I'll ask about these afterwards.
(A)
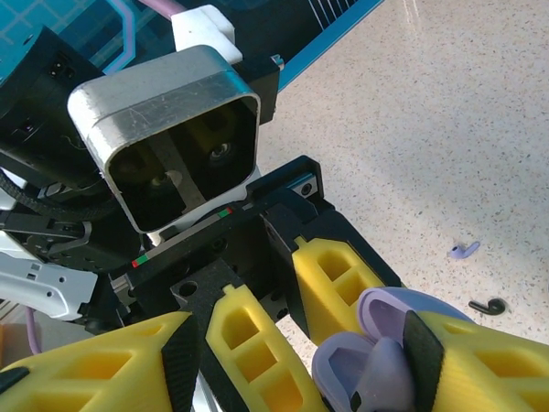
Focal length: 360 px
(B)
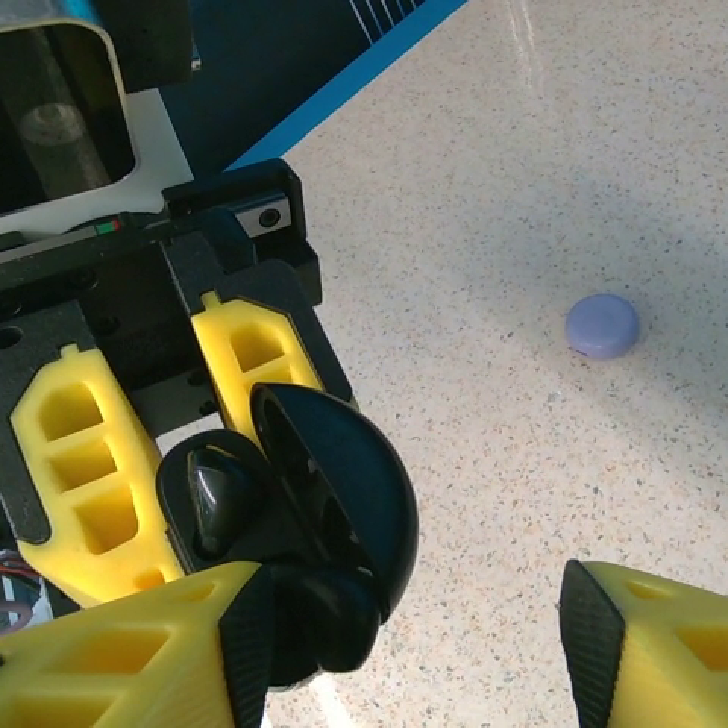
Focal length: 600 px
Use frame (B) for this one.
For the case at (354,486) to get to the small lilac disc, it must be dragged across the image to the right.
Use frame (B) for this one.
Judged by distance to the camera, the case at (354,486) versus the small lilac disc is closer.
